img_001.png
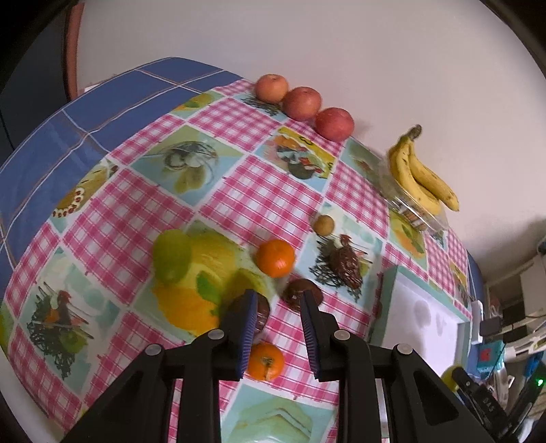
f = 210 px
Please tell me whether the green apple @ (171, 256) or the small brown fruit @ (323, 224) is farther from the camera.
The small brown fruit.

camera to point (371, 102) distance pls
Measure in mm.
~351 millimetres.

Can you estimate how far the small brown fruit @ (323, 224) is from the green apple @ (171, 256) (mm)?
~173 millimetres.

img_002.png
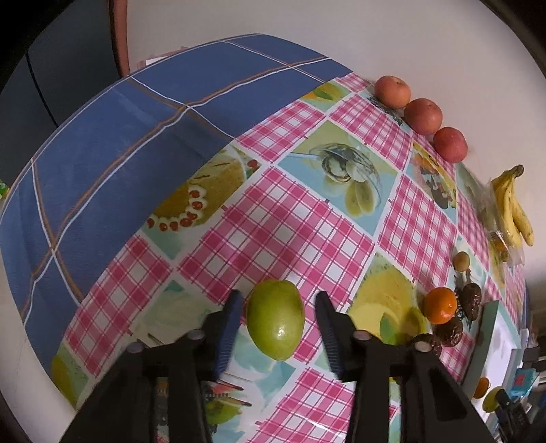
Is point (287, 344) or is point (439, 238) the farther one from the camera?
Point (439, 238).

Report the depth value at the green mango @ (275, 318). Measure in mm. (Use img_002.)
~107 millimetres.

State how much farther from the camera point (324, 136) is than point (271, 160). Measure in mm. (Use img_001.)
~85 millimetres.

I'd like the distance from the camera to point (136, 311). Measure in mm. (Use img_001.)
~152 millimetres.

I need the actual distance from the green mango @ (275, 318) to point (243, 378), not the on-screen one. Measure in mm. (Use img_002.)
~63 millimetres.

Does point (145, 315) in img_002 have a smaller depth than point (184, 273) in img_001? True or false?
True.

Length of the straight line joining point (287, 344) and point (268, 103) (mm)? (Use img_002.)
~254 millimetres.

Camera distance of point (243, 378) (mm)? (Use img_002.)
~124 millimetres.

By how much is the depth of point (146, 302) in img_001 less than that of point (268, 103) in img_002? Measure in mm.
61 millimetres.

